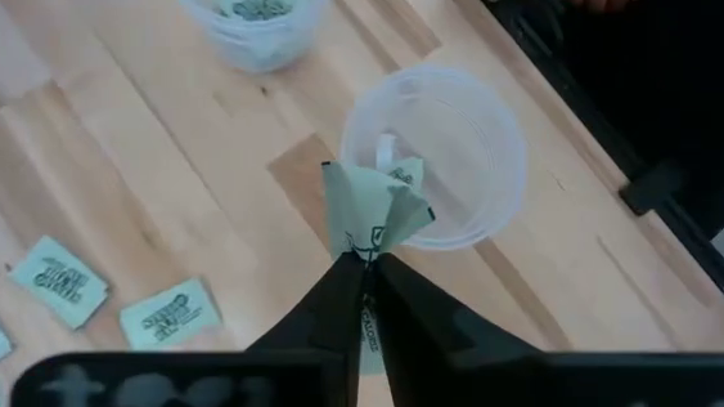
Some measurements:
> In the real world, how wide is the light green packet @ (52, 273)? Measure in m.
0.035 m
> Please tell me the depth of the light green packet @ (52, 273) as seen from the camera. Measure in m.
0.280 m
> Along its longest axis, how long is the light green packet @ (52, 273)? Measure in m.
0.060 m
